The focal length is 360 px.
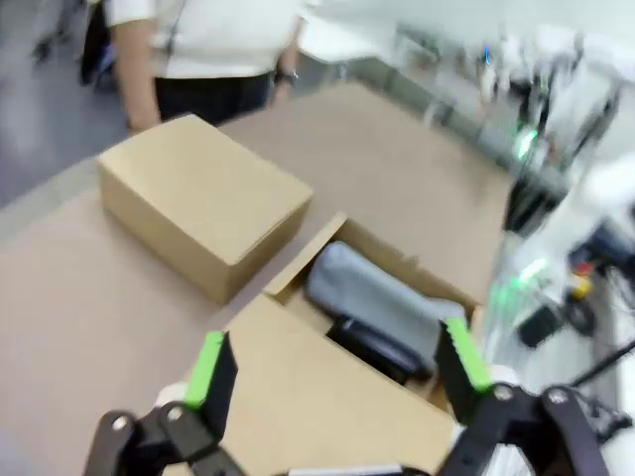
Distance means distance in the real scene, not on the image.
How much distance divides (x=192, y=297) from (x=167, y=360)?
100 millimetres

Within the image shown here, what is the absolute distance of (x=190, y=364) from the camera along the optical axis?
403mm

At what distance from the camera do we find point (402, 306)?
0.48 meters

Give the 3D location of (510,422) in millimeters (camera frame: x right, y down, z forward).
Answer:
(56, 49, 81)

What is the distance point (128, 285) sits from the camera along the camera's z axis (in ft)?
1.46

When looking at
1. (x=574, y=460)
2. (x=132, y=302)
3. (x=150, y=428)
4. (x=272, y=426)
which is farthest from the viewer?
(x=132, y=302)

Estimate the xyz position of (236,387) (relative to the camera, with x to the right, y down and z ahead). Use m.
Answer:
(-0.068, 0.132, 0.315)

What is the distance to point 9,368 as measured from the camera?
0.973 feet

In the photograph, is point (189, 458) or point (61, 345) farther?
point (61, 345)

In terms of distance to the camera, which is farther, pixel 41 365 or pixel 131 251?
pixel 131 251

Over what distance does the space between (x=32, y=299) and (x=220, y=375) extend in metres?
0.42

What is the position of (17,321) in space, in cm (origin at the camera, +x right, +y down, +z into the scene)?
(-36.6, 9.5, 33.8)

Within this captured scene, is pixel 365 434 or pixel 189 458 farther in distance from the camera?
pixel 365 434

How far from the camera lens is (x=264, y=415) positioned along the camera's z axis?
302 mm

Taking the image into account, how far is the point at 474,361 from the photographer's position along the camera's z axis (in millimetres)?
105

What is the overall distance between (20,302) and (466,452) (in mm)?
504

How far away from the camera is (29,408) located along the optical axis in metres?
0.28

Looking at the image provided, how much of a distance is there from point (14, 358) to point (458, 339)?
0.46 metres

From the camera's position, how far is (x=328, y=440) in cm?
29.7

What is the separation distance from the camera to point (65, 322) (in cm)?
37.2

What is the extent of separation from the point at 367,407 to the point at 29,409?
37.1 cm

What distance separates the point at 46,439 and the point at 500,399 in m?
0.41

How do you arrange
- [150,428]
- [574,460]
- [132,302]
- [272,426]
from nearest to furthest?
[574,460], [150,428], [272,426], [132,302]
